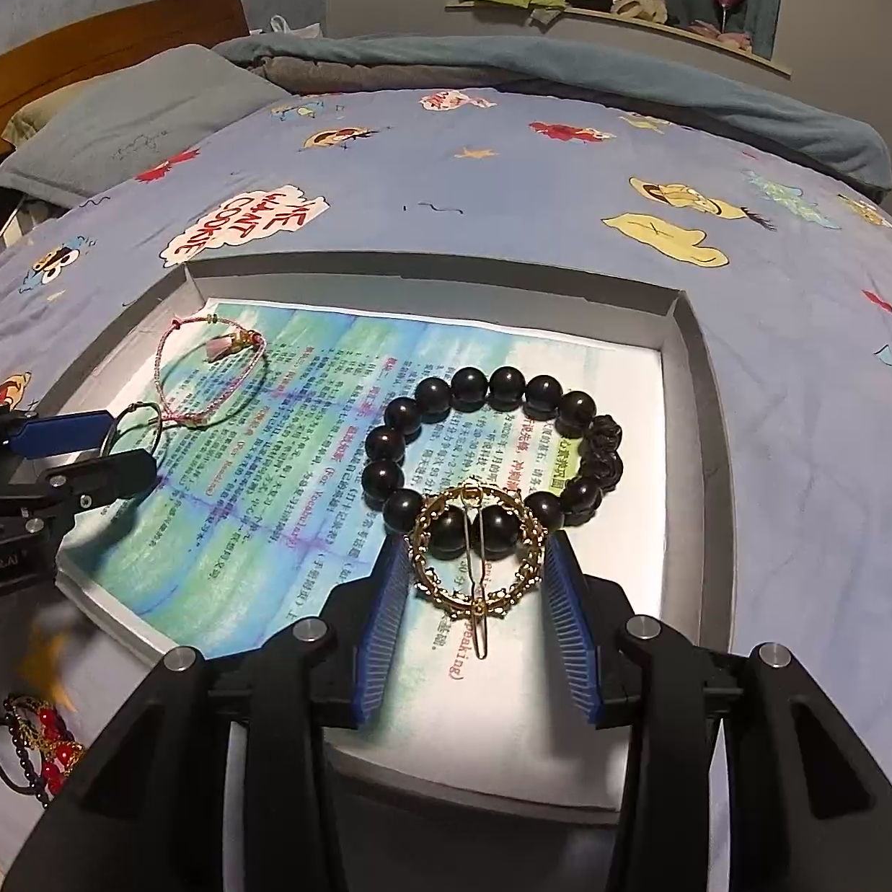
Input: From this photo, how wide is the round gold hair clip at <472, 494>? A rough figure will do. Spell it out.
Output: four centimetres
